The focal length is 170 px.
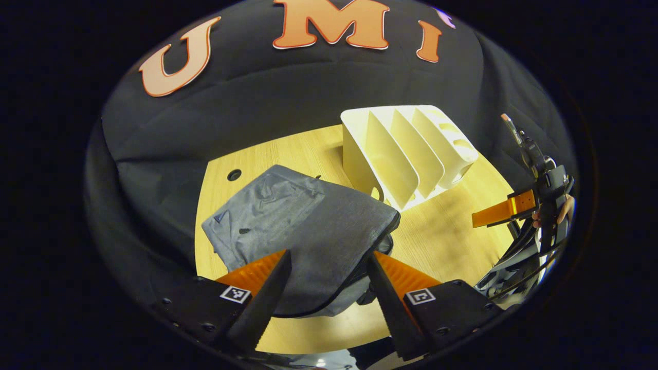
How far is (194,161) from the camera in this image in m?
0.526

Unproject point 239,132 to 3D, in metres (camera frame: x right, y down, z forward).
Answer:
(-0.326, -0.235, 0.510)

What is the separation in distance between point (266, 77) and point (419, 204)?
0.603 metres

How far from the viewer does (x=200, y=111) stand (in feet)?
1.164

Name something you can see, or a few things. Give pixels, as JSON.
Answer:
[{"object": "grey schoolbag", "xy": [303, 231]}, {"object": "white bookshelf", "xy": [406, 153]}]

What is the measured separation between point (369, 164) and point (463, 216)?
351 mm

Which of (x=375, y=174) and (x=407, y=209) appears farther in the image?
(x=407, y=209)

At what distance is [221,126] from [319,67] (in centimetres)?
39.6

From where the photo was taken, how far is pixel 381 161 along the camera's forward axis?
0.412 m

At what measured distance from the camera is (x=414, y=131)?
1.168 feet

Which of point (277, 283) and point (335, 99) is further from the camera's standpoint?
point (335, 99)

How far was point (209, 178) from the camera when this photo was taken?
1.756 feet

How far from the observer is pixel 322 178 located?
492mm

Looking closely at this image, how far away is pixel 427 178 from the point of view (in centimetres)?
37.2

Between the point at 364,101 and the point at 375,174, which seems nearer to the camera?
the point at 375,174

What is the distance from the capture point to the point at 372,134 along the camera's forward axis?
0.404 m

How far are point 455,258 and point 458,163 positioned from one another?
0.288 m

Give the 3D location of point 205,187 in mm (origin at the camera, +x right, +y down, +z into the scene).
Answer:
(-476, -5, 507)
